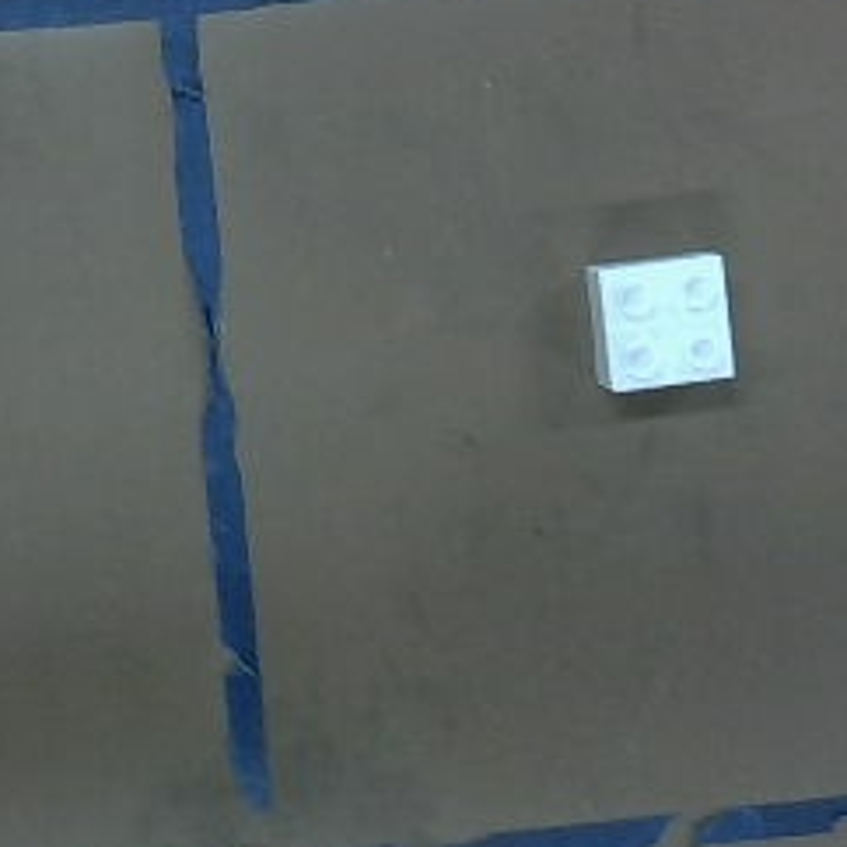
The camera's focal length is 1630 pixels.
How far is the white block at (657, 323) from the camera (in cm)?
41.6
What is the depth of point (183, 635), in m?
0.439
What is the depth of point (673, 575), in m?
0.440
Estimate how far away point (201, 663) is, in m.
0.440
